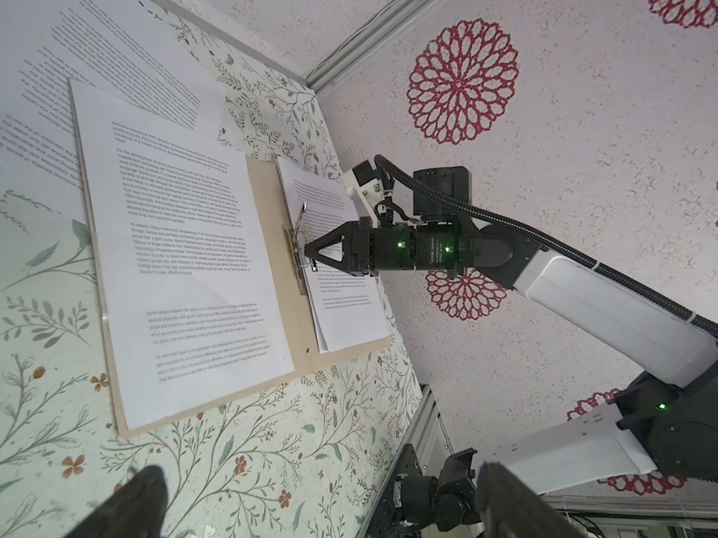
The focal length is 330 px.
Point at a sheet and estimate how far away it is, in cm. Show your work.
Pixel: (185, 288)
Edge pixels: (142, 109), (209, 402)
Size in the image = sqrt((209 - 142)^2 + (402 - 109)^2) = 301 px
True size ≈ 30.0 cm
Distance = focal length * true size / size in the image = 330 * 30.0 / 301 = 32.9 cm
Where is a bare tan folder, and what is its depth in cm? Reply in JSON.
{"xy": [311, 360], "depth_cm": 47.1}
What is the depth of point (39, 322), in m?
0.237
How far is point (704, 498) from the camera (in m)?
0.629
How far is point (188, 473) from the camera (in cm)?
29.2
